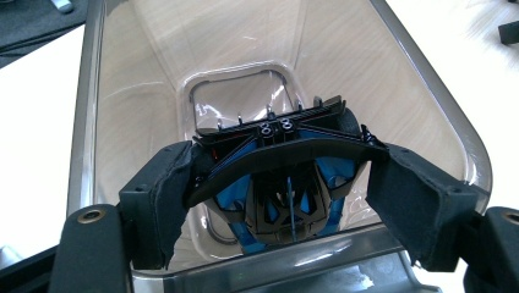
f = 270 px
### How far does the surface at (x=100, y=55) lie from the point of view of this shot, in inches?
5.3in.

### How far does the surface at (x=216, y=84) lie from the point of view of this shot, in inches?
11.4in.

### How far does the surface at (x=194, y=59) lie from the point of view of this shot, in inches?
12.1in.

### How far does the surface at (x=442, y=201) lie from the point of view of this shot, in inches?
2.6in.

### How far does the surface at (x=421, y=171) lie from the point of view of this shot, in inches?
2.9in.

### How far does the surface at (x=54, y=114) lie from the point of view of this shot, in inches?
10.9in.

